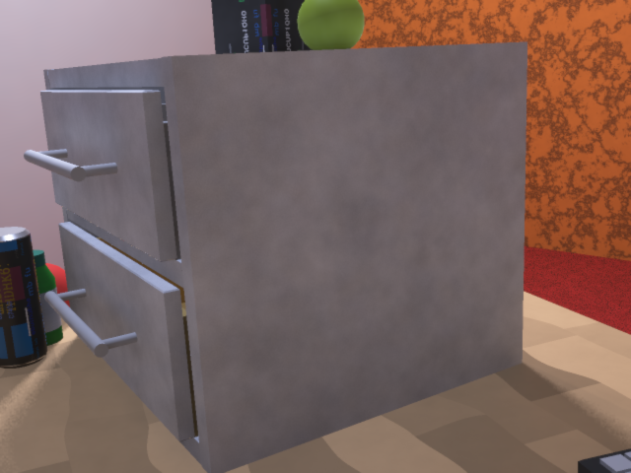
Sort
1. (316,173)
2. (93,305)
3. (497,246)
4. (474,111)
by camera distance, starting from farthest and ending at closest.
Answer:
(93,305)
(497,246)
(474,111)
(316,173)

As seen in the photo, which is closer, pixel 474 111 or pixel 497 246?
pixel 474 111

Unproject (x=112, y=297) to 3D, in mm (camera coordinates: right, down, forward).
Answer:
(-170, 51, 601)

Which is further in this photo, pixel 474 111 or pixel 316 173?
pixel 474 111

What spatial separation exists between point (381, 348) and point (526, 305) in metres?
0.31

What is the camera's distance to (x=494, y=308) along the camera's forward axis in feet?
2.05

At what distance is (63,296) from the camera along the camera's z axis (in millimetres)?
672

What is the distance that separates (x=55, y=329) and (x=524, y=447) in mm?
501

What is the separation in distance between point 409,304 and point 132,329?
22.1cm

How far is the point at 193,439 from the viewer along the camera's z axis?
1.709 ft

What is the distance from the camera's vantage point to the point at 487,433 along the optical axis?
539 millimetres

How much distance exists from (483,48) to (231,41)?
252mm

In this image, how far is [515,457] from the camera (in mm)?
504

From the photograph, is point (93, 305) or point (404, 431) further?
point (93, 305)

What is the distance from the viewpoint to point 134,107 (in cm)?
47.2

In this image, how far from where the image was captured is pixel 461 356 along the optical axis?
614 millimetres

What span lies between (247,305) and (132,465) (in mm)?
150

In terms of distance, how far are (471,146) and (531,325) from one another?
10.15 inches

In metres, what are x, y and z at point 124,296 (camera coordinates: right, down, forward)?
(-0.152, 0.047, 0.569)

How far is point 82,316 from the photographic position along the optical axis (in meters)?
0.71

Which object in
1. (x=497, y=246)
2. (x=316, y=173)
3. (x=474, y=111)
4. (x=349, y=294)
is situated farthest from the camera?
(x=497, y=246)

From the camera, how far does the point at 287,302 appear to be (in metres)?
0.51

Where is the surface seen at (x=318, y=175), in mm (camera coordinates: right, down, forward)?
(2, -43, 505)
